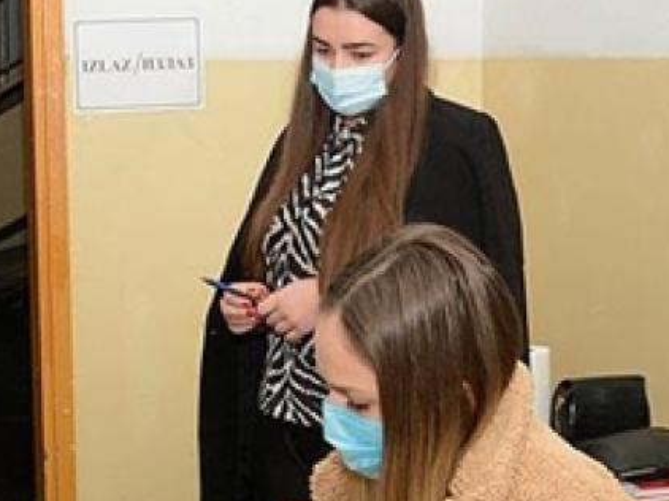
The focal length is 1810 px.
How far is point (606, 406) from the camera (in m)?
3.211
